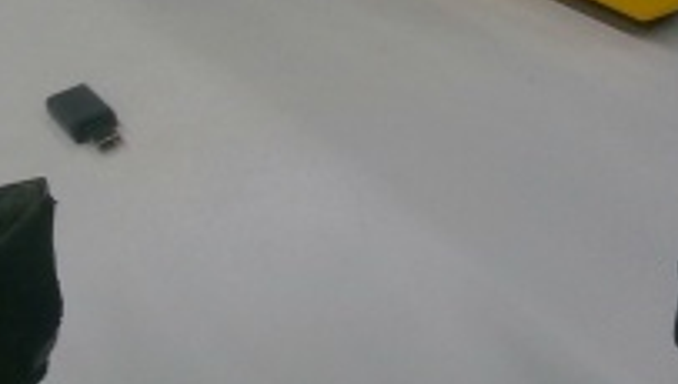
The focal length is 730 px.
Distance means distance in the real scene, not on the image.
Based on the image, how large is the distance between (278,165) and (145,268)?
0.170 ft

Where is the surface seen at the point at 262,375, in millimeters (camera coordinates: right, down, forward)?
(-18, 41, 164)

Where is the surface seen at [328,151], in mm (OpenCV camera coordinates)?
(-3, -12, 220)

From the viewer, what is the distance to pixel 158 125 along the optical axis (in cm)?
22.3

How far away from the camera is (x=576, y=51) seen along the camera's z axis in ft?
0.885

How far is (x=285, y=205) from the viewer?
0.203 meters

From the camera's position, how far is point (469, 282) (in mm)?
188

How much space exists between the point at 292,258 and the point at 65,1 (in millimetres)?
154

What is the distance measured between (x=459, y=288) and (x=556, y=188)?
0.167 feet

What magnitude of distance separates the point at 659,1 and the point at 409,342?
0.168 metres

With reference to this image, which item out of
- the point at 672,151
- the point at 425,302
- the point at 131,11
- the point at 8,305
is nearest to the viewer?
the point at 8,305

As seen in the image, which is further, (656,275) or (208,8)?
(208,8)

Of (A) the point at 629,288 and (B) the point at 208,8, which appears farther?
(B) the point at 208,8

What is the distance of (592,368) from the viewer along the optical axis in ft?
0.565

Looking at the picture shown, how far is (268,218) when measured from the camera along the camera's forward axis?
0.649ft

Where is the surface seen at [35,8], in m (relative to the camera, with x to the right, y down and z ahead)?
(-0.115, -0.070, 0.266)

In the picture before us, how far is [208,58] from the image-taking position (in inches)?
9.85

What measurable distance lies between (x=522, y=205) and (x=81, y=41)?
161 mm

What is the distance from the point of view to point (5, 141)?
0.698 feet

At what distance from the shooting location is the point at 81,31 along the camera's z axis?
0.844 ft

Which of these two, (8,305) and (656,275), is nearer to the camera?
(8,305)

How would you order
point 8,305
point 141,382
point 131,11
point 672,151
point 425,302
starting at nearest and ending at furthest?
point 8,305 → point 141,382 → point 425,302 → point 672,151 → point 131,11
